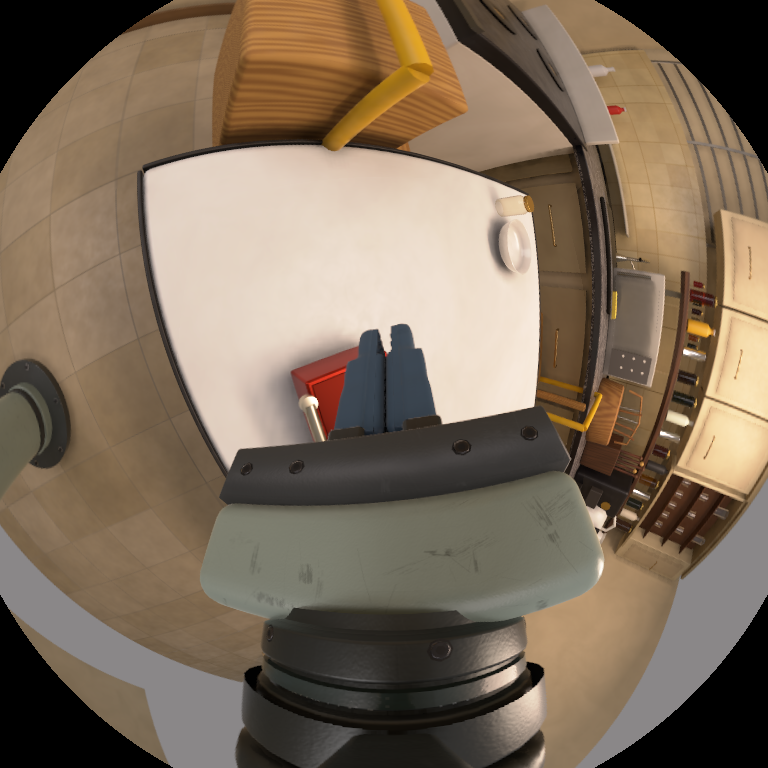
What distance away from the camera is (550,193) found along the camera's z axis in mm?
1060

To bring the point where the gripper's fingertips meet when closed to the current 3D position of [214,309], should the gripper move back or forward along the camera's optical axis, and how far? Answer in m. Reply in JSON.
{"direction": "forward", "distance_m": 0.138}

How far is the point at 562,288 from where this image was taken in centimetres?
129.5

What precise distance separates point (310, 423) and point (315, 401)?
0.095 ft

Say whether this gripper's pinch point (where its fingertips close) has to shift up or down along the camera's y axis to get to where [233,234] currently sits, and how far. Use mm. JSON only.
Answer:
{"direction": "up", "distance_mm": 179}

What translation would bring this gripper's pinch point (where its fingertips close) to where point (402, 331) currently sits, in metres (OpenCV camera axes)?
(0.006, -0.006, -0.019)

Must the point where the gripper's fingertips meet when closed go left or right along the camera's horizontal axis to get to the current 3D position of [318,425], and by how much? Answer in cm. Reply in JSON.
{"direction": "left", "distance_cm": 8.5}

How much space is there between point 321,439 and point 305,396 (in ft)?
0.199

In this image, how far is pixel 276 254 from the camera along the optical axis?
31.9cm

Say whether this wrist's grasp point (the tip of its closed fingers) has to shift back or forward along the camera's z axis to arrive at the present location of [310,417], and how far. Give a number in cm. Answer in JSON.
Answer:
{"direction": "forward", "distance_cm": 15.9}

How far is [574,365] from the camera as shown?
1.410 metres

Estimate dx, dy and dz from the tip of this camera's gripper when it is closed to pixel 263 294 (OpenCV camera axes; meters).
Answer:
(-0.170, -0.103, 0.173)

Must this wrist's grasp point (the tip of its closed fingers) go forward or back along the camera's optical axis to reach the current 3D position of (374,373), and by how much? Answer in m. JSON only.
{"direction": "back", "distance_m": 0.042}

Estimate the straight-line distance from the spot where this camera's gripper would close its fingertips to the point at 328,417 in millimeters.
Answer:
220

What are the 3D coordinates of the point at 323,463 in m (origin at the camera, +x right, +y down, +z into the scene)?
(-0.016, 0.021, 0.066)

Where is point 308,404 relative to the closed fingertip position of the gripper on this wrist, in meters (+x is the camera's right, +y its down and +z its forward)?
(-0.094, 0.046, 0.154)

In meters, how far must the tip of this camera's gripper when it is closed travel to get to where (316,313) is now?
0.265

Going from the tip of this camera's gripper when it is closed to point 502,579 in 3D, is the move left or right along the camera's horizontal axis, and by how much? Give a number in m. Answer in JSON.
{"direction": "right", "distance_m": 0.017}

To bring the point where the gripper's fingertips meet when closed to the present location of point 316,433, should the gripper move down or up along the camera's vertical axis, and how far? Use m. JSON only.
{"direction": "down", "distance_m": 0.083}
